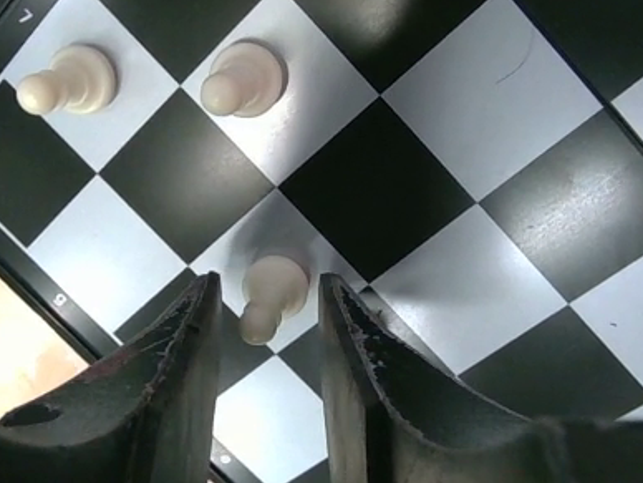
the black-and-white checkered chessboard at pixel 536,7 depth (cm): 12.6
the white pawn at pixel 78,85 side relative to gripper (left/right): left
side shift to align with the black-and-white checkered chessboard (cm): right: 5.2
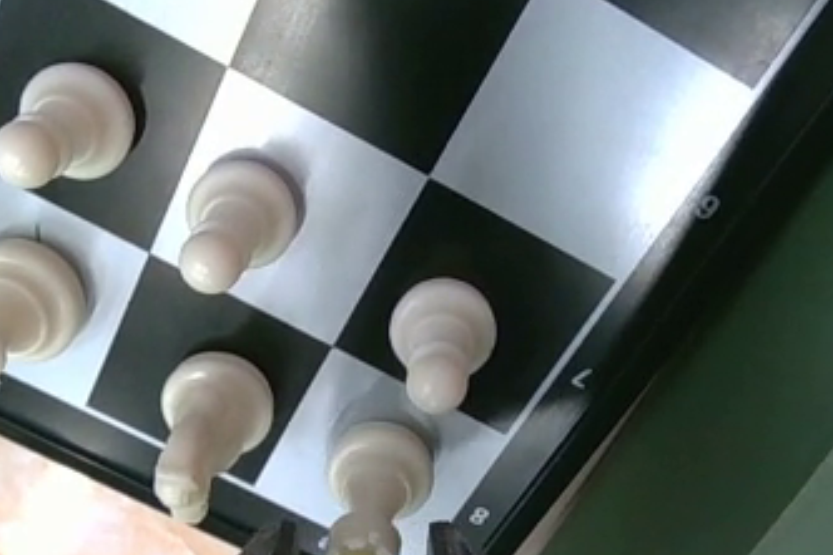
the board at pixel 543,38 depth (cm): 12.9
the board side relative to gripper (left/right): right
